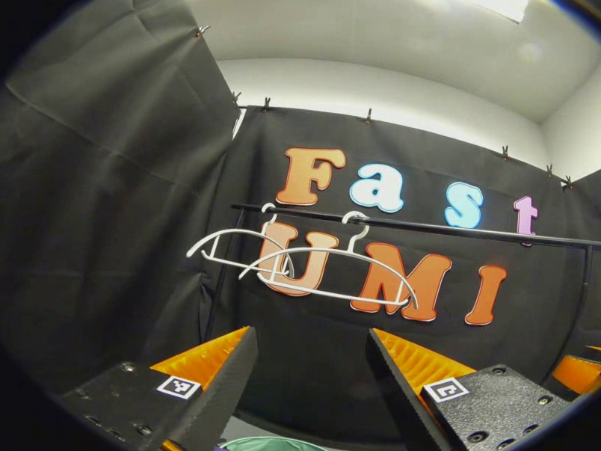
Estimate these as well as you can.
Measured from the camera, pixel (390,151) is 99.3 cm away.
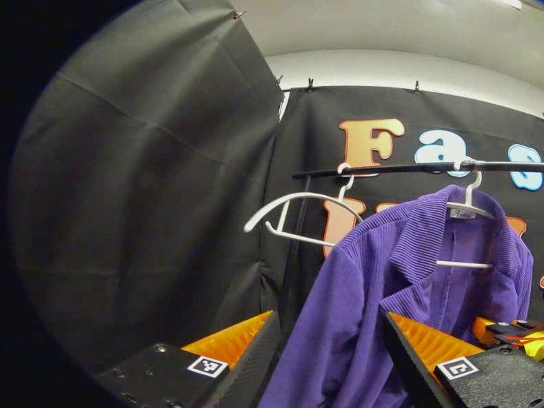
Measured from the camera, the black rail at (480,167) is 21.9 cm away.
